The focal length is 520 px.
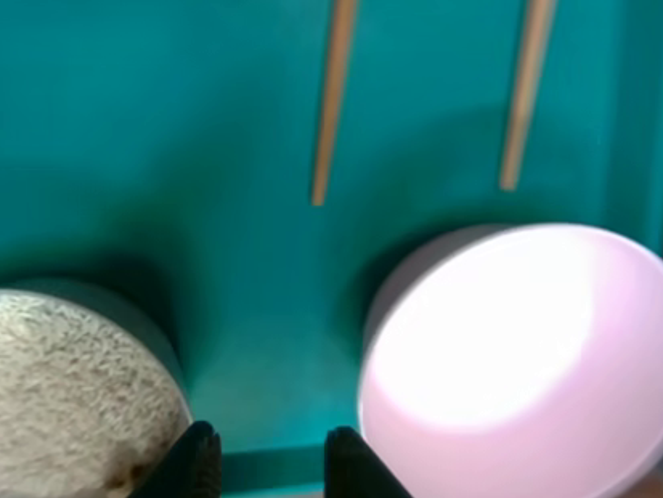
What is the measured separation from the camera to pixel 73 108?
0.606 ft

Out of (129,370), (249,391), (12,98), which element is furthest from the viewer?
(249,391)

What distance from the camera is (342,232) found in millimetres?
212

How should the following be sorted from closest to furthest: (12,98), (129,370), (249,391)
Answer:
(12,98)
(129,370)
(249,391)

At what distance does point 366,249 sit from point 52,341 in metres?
0.13

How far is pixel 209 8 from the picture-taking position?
183mm

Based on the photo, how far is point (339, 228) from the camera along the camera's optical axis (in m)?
0.21

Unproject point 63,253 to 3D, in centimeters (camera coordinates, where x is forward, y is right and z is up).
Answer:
(19.8, -10.7, -0.2)

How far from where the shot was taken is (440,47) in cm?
19.8

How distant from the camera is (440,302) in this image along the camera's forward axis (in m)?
0.21

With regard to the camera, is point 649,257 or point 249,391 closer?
point 649,257

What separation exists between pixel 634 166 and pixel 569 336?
71 mm

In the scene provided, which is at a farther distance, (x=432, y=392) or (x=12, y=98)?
(x=432, y=392)

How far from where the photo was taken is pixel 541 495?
215 millimetres

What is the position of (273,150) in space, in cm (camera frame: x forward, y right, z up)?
(19.9, -2.3, 3.8)

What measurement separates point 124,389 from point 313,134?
0.418ft

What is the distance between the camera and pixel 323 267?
0.705ft

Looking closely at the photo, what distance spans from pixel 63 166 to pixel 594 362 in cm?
22.2

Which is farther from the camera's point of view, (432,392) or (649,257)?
(432,392)

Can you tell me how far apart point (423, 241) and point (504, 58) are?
7.4 centimetres

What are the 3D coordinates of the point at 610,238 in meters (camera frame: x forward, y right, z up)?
(0.180, 0.090, 0.003)

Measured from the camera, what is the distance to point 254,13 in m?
0.18

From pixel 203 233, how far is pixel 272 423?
9.3 cm
